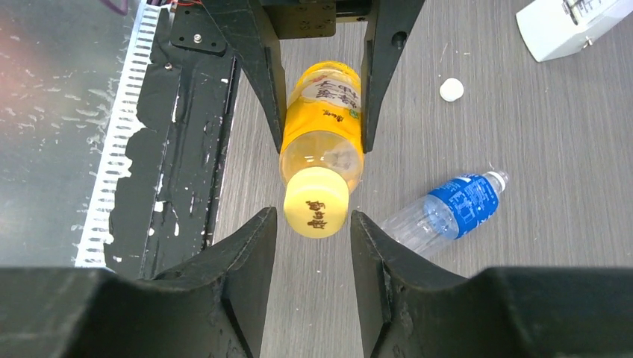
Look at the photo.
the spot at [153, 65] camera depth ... 404 mm
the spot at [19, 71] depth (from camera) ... 373 mm
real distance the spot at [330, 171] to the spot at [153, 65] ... 359 mm
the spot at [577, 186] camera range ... 487 mm
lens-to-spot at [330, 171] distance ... 151 mm
